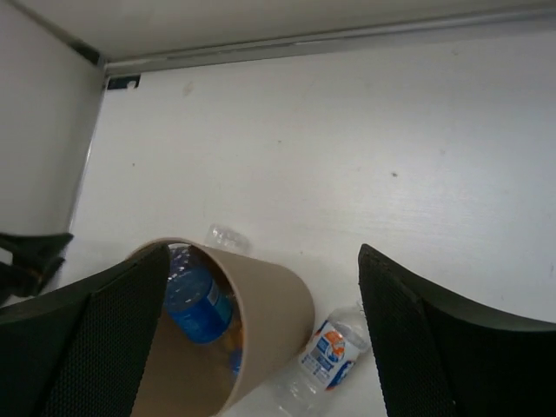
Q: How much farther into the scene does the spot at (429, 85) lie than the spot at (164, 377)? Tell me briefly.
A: Something like 4.5in.
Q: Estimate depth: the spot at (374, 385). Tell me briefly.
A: Around 18.6in.
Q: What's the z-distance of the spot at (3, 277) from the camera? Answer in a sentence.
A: I'd estimate 20.5in.
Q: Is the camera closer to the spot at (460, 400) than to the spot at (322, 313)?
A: Yes.
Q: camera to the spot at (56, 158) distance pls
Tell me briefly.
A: Somewhere near 32.5in.
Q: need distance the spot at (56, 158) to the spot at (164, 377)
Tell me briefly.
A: Straight line: 26.5in.
